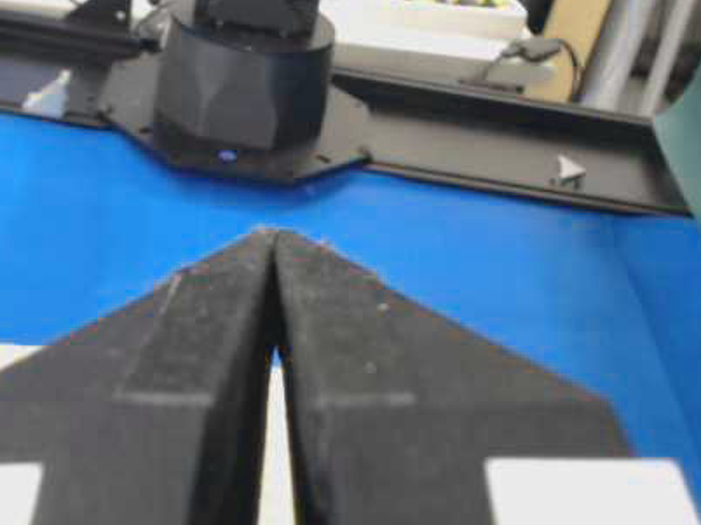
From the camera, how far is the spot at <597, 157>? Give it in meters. 0.889 m
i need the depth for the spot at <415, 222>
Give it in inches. 29.3 in
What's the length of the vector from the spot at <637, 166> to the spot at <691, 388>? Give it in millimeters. 277 mm
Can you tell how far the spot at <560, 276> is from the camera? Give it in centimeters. 72.0 cm
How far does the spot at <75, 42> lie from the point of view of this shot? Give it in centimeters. 87.1 cm
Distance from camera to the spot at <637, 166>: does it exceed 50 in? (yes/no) no
